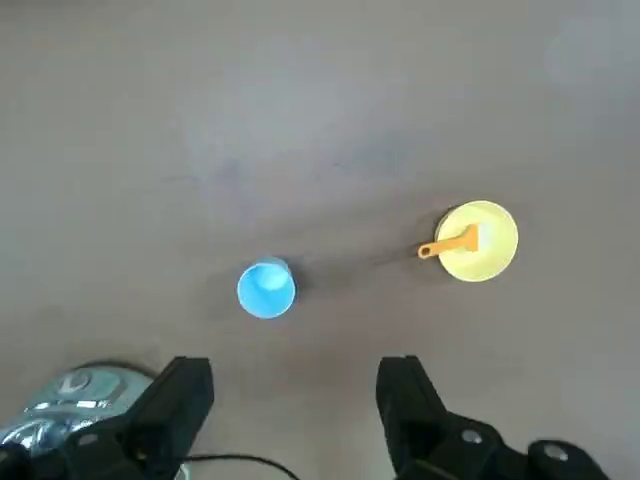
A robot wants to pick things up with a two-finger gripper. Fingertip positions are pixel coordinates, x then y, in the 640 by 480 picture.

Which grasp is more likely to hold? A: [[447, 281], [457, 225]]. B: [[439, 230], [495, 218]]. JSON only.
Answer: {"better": "A", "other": "too_narrow"}

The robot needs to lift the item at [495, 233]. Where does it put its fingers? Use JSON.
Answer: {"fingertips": [[461, 252], [473, 195]]}

